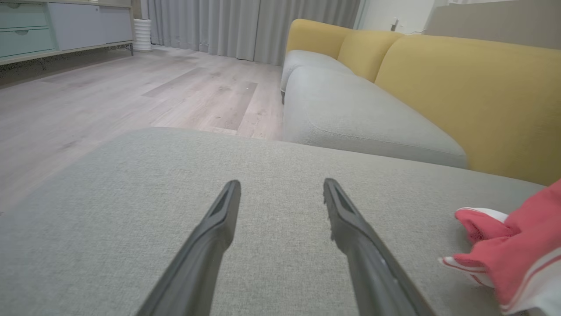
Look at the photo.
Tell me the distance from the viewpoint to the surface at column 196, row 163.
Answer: 312 millimetres
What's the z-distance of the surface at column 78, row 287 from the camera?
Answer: 158 millimetres
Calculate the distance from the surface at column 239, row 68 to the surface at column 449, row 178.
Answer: 2882 millimetres
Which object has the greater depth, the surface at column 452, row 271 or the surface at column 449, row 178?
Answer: the surface at column 449, row 178
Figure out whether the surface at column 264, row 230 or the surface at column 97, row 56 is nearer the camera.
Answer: the surface at column 264, row 230
